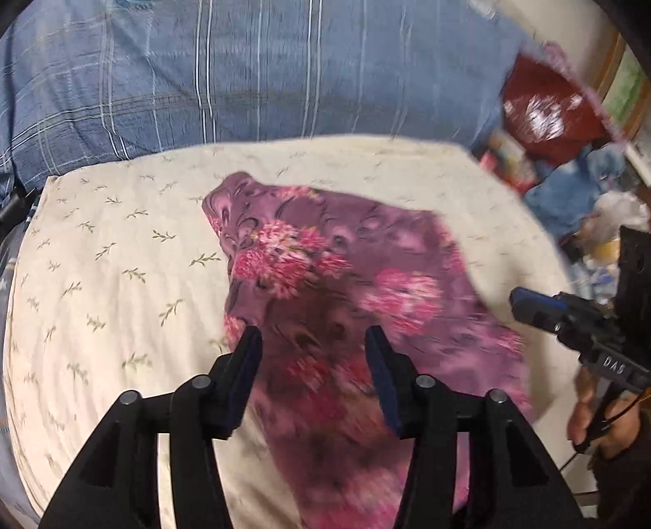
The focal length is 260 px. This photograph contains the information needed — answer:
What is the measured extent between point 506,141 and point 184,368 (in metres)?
0.667

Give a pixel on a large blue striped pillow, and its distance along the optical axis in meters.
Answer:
(264, 76), 0.264 meters

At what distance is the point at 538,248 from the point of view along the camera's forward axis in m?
0.328

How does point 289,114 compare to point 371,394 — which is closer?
point 371,394

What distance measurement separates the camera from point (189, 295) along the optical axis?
0.582 feet

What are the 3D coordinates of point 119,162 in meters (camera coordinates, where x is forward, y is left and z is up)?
(0.248, 0.280, 0.142)

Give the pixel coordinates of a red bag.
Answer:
(548, 105)

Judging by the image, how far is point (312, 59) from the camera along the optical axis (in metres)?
0.269

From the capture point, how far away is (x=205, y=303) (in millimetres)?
178

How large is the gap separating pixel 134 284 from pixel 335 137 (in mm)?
335

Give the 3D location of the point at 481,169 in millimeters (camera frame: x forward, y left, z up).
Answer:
(433, -319, 193)

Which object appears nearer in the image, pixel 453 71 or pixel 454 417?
pixel 454 417

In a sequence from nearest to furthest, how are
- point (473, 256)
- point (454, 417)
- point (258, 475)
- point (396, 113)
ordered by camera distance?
1. point (454, 417)
2. point (258, 475)
3. point (473, 256)
4. point (396, 113)

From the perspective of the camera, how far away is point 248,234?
0.168 meters

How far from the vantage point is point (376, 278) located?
0.182m

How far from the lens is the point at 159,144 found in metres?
0.260

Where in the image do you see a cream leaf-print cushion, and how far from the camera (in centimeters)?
(117, 264), 17.2 centimeters

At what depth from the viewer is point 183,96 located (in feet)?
0.781

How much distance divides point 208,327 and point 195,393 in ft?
0.365

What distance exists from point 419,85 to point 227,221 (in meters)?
0.392
